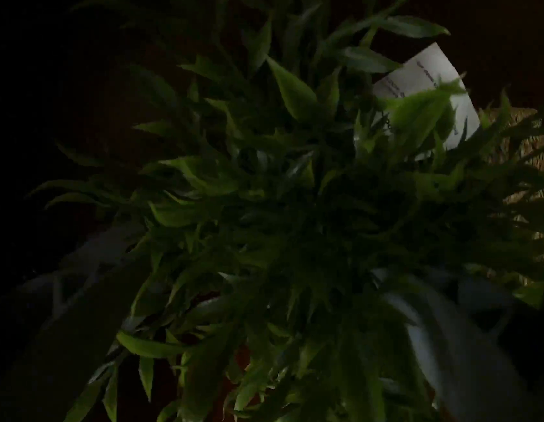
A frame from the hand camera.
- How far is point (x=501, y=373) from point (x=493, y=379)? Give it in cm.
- 0.3 cm
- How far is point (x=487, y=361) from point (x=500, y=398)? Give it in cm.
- 0.9 cm
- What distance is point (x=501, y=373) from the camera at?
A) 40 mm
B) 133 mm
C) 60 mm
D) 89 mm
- C) 60 mm
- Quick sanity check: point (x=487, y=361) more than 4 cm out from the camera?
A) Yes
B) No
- A) Yes
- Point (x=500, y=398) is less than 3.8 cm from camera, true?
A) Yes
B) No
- B) No
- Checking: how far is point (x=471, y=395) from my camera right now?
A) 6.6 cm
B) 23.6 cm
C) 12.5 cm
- A) 6.6 cm
